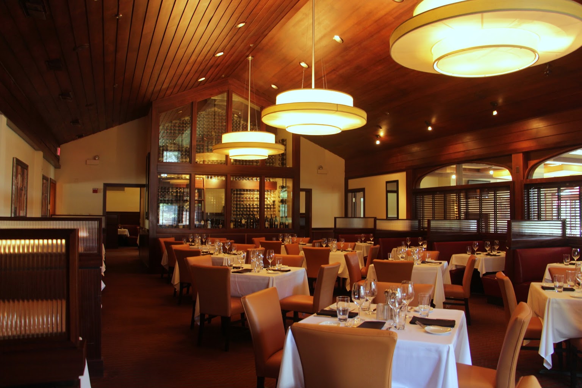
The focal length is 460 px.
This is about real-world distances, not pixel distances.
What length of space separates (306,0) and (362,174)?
24.5 feet

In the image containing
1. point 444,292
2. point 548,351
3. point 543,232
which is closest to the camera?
point 548,351

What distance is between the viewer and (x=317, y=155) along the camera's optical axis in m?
15.2

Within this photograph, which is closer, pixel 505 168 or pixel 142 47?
pixel 142 47

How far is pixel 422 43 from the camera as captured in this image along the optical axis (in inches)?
130

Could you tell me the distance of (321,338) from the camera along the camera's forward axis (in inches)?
86.0

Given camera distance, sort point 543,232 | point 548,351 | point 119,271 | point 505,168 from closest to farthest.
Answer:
point 548,351, point 543,232, point 505,168, point 119,271

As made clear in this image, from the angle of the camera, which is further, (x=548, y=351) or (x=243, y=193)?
(x=243, y=193)

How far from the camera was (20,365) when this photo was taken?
1.47 metres

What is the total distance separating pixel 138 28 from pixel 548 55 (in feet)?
16.1

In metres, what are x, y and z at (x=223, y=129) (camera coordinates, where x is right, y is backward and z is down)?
(-1.77, -11.95, -1.70)

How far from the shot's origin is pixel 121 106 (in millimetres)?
10758

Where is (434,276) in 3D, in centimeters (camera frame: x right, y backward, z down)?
(188, -598, 108)

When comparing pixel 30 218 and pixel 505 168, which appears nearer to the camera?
pixel 30 218

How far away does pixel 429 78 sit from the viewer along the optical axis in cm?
877

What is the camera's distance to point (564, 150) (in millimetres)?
8422

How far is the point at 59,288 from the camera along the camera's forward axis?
4.99 feet

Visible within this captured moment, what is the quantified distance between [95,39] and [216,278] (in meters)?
3.57

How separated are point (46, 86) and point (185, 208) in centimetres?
486

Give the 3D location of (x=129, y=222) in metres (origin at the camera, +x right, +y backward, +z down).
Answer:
(-7.08, -20.00, 1.26)

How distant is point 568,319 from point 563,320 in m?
0.04

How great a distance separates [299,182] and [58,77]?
7.06m

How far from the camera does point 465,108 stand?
947 centimetres
